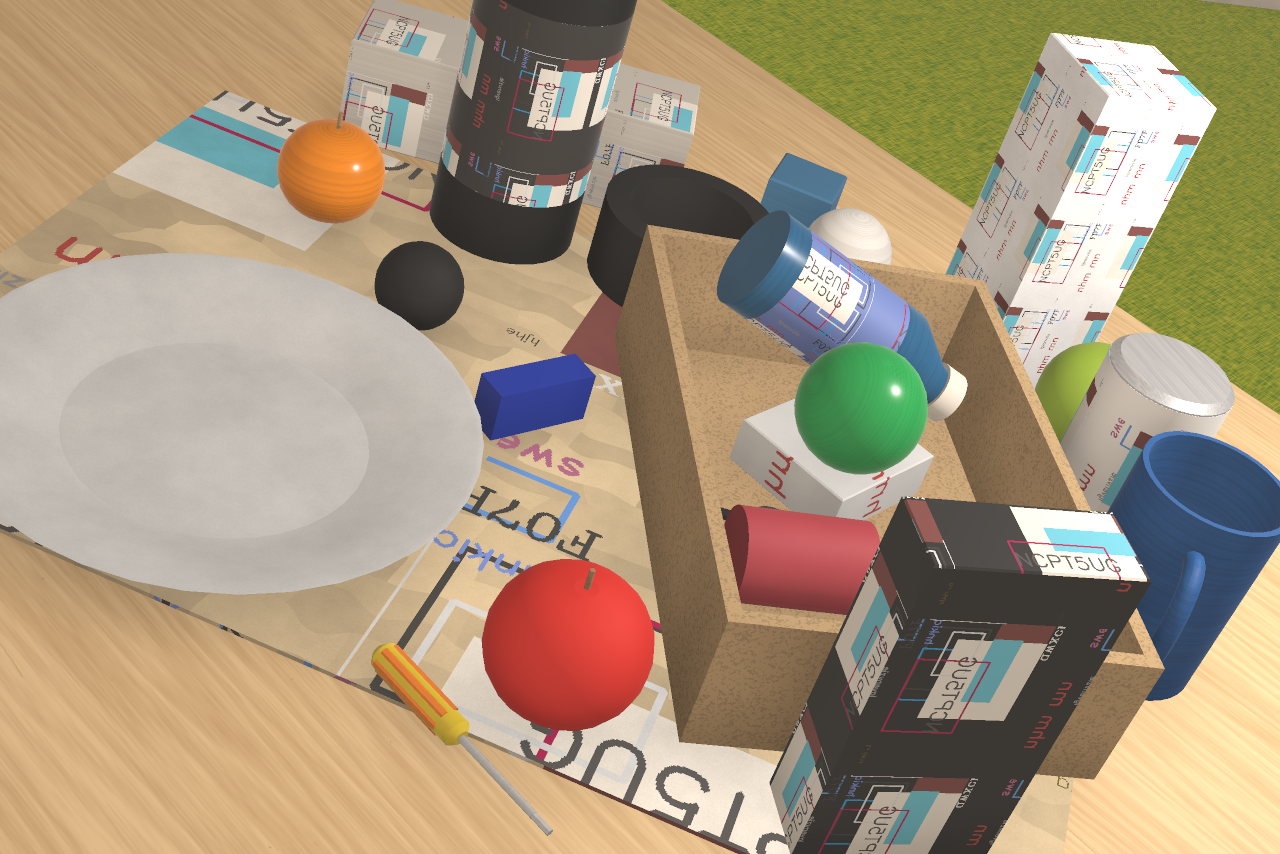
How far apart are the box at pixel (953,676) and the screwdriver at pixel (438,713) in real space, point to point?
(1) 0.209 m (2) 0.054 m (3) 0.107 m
(1) 0.209 m
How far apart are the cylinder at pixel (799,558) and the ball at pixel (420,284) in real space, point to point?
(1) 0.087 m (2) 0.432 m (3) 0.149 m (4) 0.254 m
(4) 0.254 m
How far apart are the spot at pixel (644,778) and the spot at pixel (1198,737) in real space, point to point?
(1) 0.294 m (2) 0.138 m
(1) 0.294 m
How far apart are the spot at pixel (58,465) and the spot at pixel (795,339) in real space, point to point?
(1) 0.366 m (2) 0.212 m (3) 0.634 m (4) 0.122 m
(1) 0.366 m
